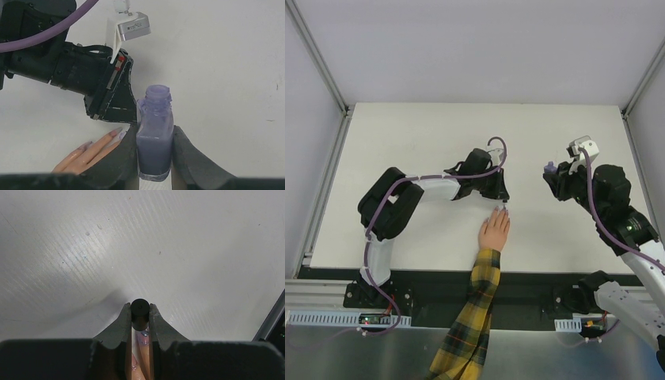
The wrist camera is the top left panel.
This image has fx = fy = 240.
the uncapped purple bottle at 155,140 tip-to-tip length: 2.0 inches.
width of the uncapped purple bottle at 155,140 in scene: 0.7 inches.
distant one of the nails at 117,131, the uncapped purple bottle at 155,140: The nails.
